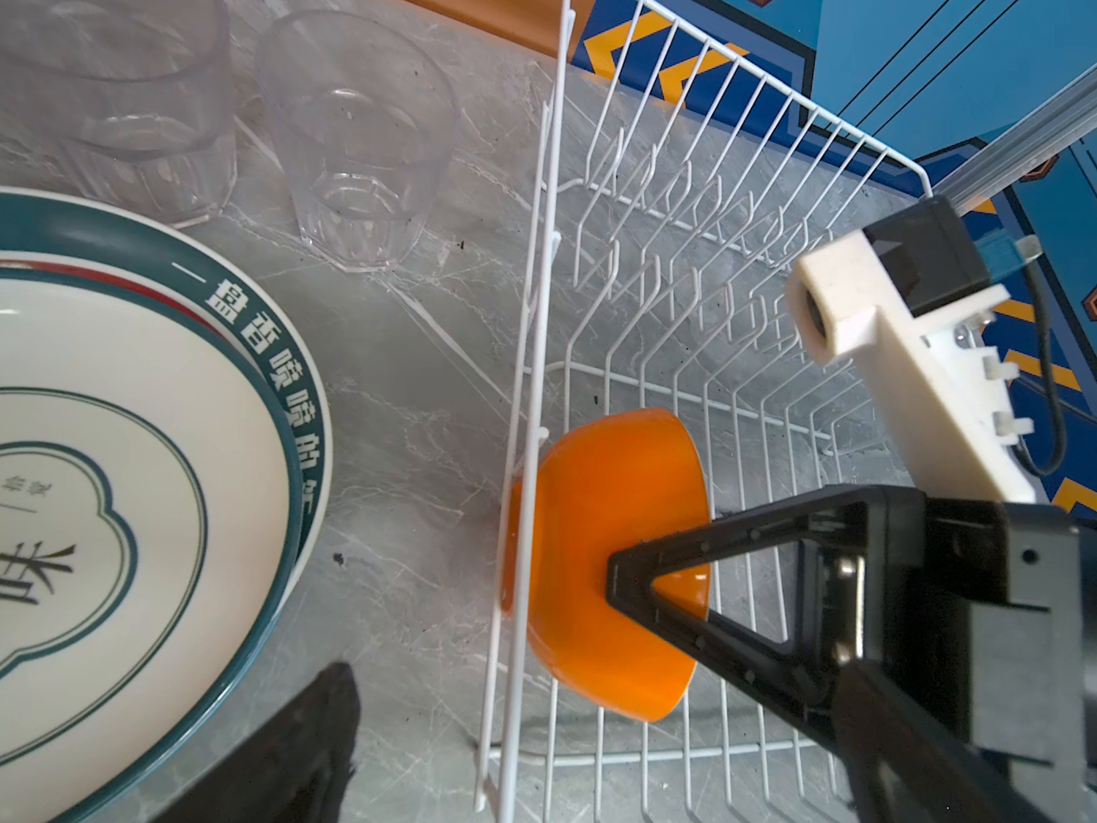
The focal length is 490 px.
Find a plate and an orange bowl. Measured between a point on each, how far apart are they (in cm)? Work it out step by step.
Plate: at (108, 473), depth ≈ 18.3 cm
Orange bowl: at (621, 482), depth ≈ 17.4 cm
Offset across the image ≈ 19.0 cm
Depth offset = 18.3 - 17.4 = 0.9 cm
Straight-line distance = √(offset across the image² + depth offset²) = √(19.0² + 0.9²) = 19.0 cm
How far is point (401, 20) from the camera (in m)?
0.369
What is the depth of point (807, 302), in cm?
16.1
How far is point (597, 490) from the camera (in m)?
0.173
